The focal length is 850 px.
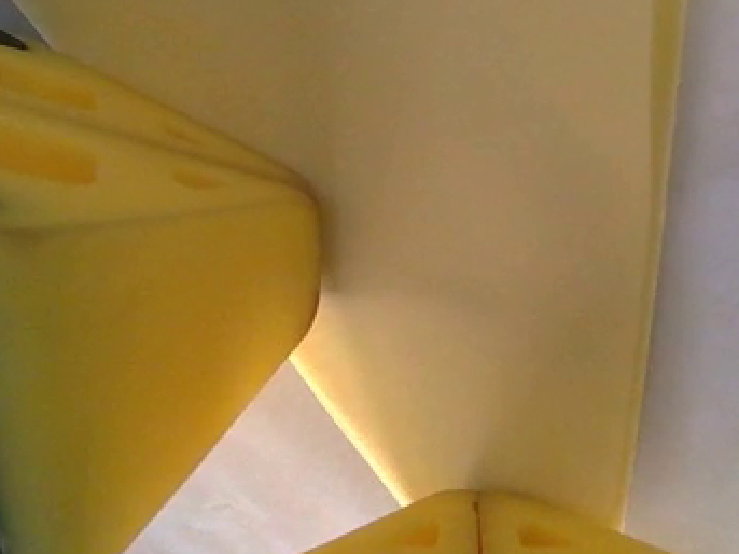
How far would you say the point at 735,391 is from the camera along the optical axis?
7.3 cm

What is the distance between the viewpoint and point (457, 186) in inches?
3.07

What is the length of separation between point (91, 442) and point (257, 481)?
0.05m

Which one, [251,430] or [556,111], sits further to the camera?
[251,430]

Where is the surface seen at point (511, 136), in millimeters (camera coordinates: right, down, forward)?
(13, -12, 73)

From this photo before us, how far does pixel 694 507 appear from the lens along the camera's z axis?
0.260 ft

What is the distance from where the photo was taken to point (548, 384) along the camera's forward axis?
0.266 feet

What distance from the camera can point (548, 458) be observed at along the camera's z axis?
8.5 centimetres

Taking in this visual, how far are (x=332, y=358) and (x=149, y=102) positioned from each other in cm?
3.4

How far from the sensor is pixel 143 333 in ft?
0.22

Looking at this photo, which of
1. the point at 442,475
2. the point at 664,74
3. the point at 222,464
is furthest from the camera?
the point at 222,464

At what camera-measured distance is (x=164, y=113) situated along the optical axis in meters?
0.09

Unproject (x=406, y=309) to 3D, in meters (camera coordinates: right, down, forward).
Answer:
(0.004, 0.003, 0.087)

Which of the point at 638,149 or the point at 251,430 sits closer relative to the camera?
the point at 638,149

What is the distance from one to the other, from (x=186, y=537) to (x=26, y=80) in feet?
0.22

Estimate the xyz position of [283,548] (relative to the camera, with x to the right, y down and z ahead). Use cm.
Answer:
(-1.1, 3.5, 11.4)

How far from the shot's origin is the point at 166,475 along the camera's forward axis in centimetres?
7.5

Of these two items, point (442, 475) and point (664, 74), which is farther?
point (442, 475)

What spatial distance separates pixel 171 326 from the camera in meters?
0.07

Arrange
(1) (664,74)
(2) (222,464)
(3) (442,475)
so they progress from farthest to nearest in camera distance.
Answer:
(2) (222,464) → (3) (442,475) → (1) (664,74)

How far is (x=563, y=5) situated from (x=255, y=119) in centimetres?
3.5
